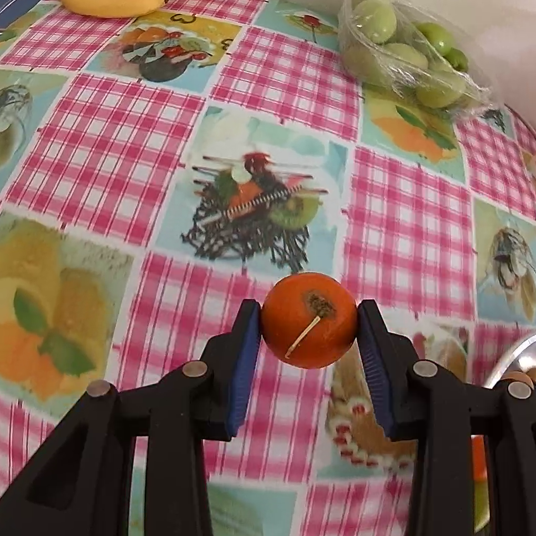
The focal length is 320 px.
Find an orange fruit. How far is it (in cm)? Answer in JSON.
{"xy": [302, 297], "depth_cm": 11.2}
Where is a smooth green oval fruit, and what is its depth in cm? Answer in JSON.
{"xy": [375, 20], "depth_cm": 24.0}
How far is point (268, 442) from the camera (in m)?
0.156
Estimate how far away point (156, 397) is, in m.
0.065
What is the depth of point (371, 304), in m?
0.114
